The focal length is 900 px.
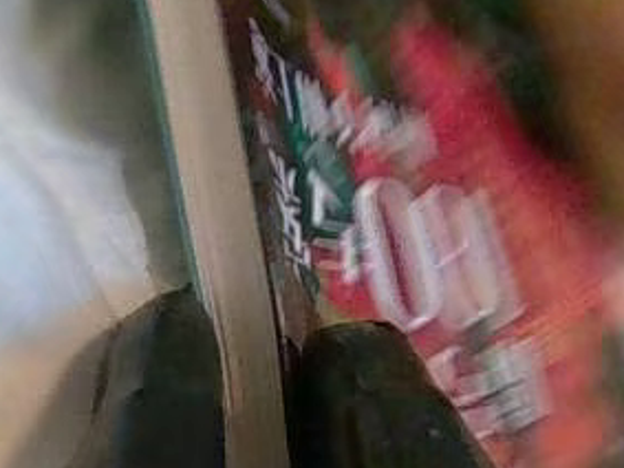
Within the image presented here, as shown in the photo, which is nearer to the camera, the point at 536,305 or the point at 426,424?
the point at 426,424

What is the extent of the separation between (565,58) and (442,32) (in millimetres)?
41

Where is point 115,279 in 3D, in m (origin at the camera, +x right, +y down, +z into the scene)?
(-0.023, 0.005, 0.104)

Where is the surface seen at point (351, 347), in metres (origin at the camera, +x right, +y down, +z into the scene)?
(0.004, 0.012, 0.092)

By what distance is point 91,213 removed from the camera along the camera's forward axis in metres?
0.106

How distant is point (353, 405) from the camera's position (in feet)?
0.261

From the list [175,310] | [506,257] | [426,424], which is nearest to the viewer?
[426,424]

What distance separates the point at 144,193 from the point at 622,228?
127mm

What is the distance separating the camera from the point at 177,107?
0.105 metres

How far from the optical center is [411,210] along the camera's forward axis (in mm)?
143

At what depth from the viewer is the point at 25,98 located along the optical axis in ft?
0.344

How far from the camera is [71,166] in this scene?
0.348ft

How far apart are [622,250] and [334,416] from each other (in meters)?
0.136

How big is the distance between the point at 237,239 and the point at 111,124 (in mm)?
23

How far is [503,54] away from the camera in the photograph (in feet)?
0.606

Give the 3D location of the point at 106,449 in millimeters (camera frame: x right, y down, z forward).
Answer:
(-17, 18, 74)

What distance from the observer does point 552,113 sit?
0.194 metres

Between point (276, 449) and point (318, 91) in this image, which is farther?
point (318, 91)

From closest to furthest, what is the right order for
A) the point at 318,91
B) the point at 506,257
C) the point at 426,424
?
the point at 426,424 → the point at 318,91 → the point at 506,257

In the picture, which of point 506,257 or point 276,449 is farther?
point 506,257

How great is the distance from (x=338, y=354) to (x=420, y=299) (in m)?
0.048

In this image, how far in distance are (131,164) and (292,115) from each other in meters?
0.024

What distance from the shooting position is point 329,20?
14.1 cm
